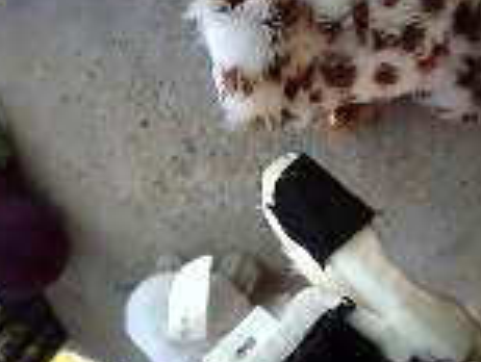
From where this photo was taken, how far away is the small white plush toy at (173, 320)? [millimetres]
109 millimetres
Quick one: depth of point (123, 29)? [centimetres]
12.8 centimetres
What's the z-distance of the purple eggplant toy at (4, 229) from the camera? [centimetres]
11.7 centimetres
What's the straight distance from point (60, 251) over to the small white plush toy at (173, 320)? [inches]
4.7 inches
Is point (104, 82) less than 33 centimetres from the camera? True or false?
True
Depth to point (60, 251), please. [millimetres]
153 millimetres
